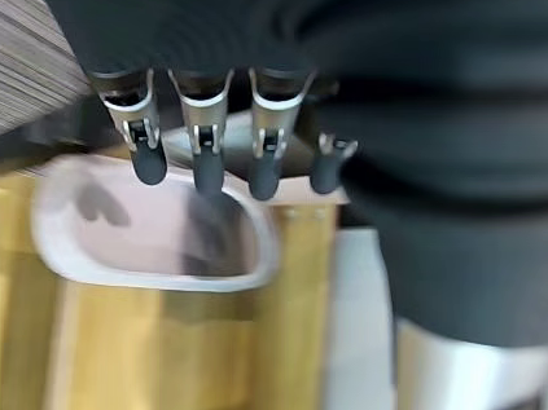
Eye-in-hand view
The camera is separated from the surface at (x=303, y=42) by 65 mm.
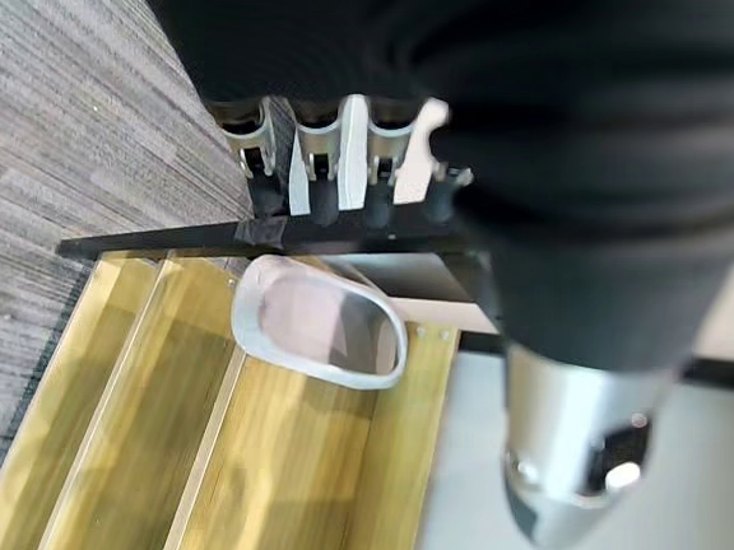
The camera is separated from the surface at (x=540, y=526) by 76 mm.
